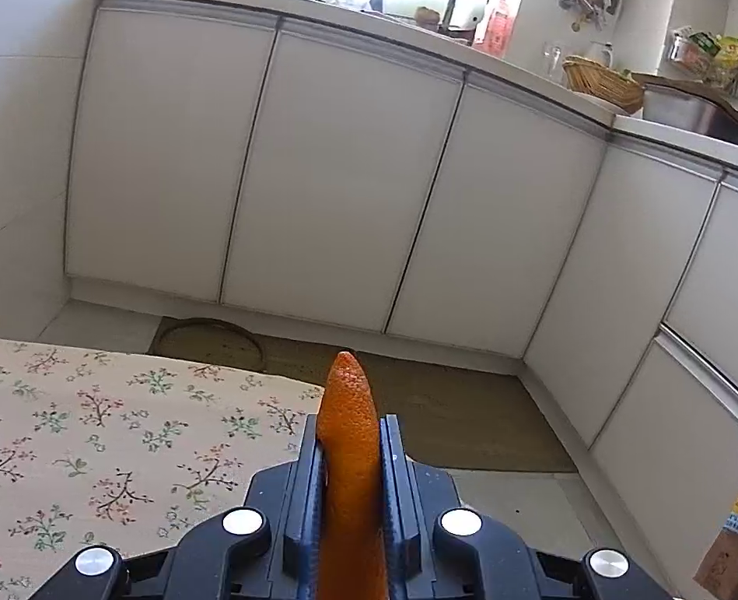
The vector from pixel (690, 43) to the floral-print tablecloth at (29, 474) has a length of 174 centimetres.
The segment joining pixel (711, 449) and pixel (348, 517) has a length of 80 centimetres.
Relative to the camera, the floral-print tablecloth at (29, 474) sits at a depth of 32 centimetres.
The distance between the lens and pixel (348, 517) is 10 centimetres.
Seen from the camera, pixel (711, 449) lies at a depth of 62 centimetres.
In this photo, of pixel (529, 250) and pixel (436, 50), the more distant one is pixel (529, 250).
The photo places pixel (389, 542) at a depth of 8 centimetres.
